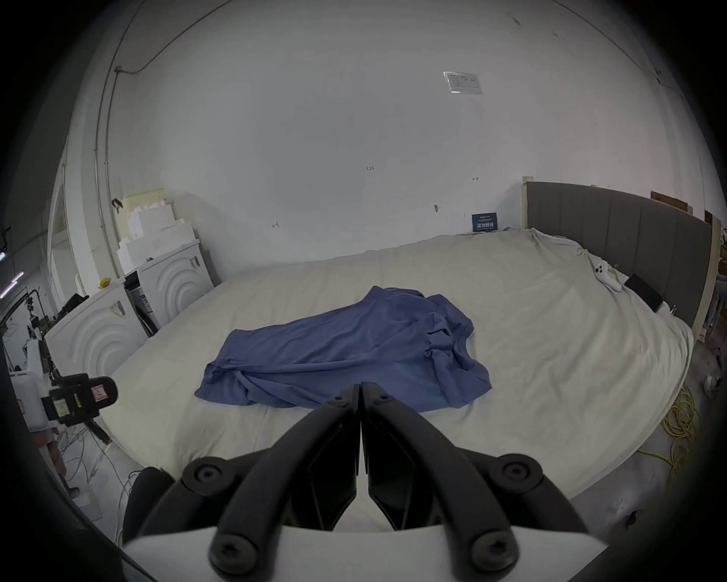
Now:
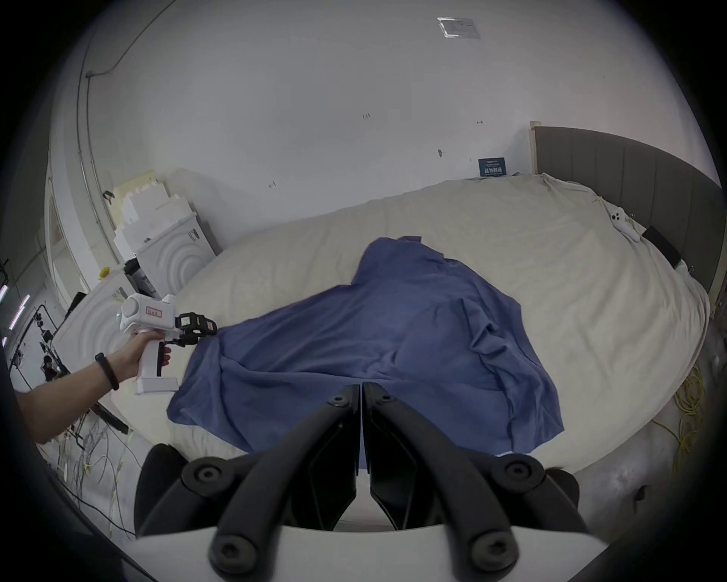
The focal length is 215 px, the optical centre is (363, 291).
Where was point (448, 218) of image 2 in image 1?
[440, 276]
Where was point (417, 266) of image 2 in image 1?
[408, 325]
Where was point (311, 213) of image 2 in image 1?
[310, 257]
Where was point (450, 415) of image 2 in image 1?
hidden
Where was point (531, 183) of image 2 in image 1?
[520, 238]
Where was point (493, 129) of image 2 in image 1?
[487, 185]
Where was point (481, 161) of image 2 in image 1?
[474, 217]
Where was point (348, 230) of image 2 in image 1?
[346, 281]
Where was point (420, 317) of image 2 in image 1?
[408, 373]
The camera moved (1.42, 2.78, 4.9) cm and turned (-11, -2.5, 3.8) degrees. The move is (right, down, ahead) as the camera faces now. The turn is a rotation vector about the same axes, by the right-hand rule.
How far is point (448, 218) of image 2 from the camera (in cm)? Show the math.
Match in image 1: (440, 276)
Lens distortion: too large to triangulate
Estimated depth ≈ 62.3 cm
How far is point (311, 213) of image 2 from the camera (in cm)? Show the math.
Match in image 1: (310, 257)
Lens distortion: small
Without the rotation = (310, 257) rotated by (11, 2.5, -3.8) degrees = (314, 217)
Parallax in y = 217 − 213 = 4 px, too small to triangulate
Estimated depth ≈ 123.9 cm
